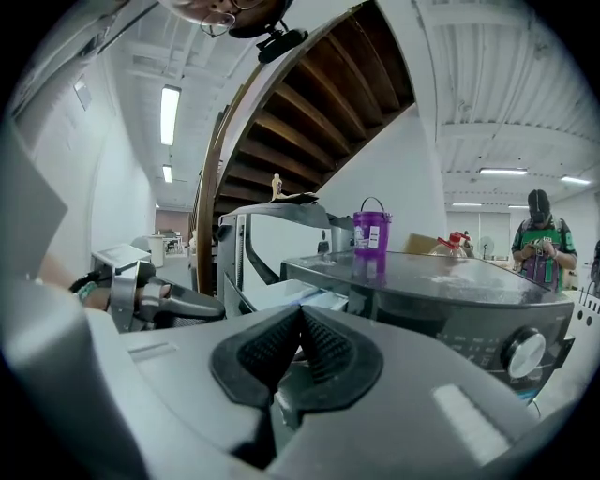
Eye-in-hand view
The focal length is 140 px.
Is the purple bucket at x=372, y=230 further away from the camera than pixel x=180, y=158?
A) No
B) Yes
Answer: A)
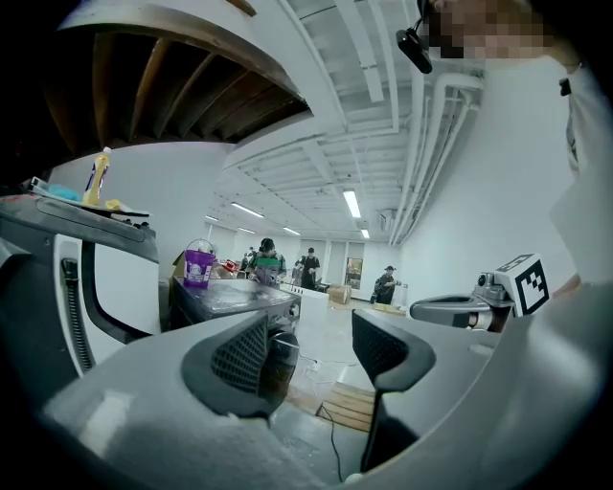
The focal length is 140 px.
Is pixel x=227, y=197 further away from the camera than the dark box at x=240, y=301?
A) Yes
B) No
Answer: A)
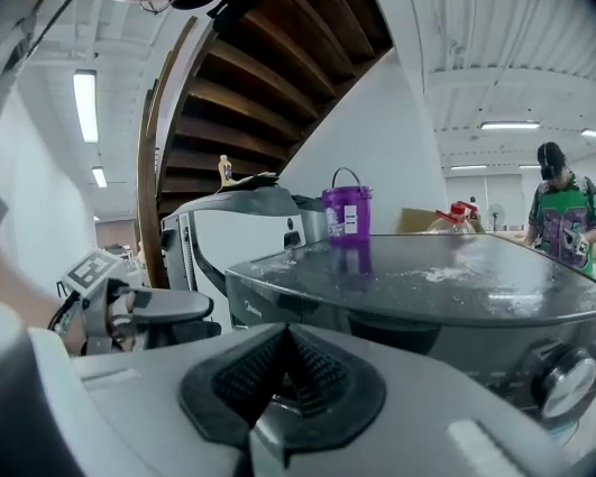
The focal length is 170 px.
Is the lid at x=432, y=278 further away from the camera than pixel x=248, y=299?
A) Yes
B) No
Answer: B)
